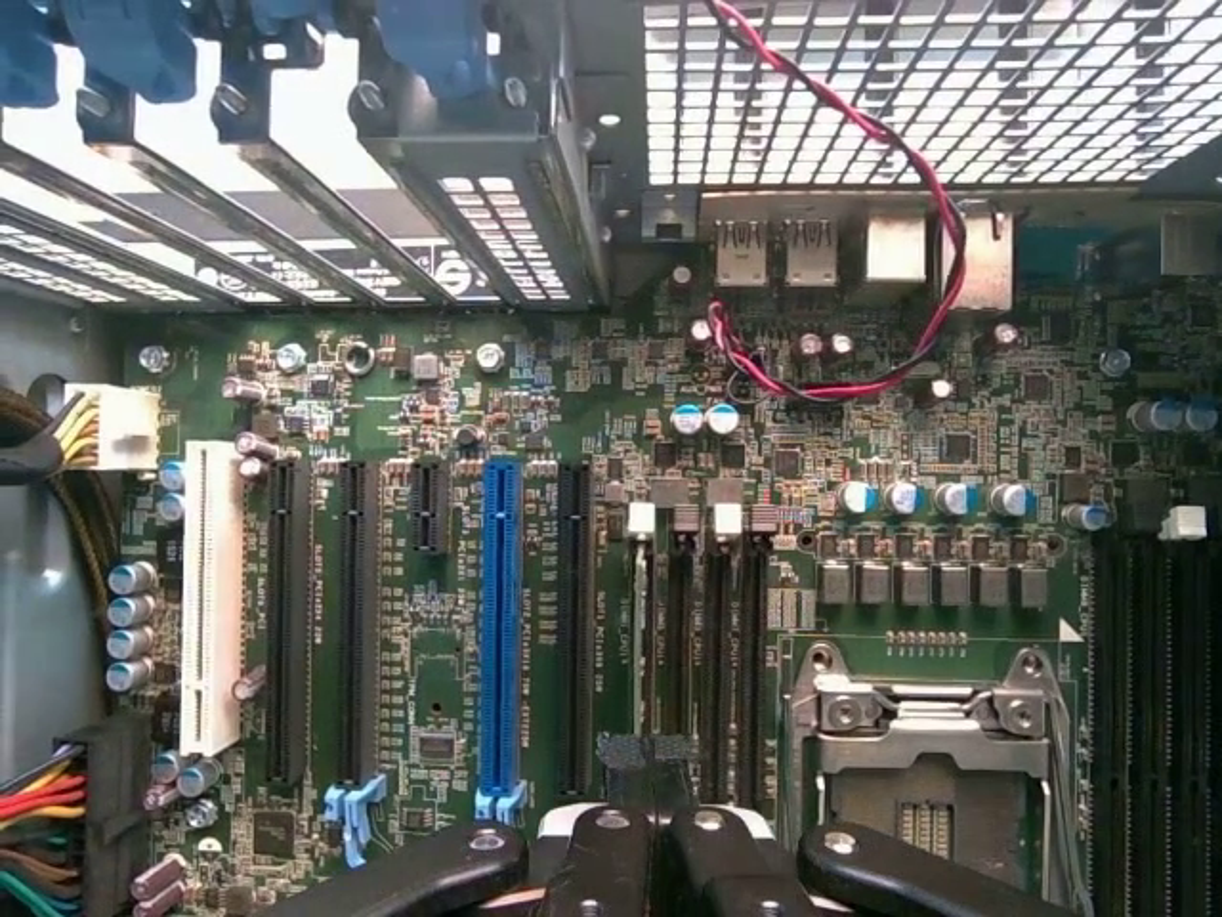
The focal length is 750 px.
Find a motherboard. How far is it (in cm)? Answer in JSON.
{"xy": [510, 545], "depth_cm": 20.4}
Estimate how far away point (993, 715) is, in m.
0.20
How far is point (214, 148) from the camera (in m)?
0.11
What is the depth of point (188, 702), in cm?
20.2
